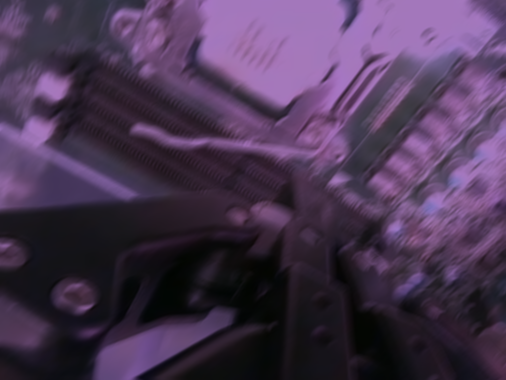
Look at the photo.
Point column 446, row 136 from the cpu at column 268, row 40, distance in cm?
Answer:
7.9
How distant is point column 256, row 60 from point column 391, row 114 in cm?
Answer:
5.7
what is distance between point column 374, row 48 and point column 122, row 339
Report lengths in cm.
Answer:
13.3
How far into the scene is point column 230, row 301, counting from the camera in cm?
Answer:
11.3
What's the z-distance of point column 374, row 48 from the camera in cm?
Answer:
17.5
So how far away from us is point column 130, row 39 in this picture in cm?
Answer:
18.9
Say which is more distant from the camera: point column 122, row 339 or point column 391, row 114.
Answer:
point column 391, row 114
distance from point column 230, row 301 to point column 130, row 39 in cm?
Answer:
12.0
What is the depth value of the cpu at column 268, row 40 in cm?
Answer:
17.5
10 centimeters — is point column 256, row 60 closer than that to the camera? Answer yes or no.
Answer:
No.
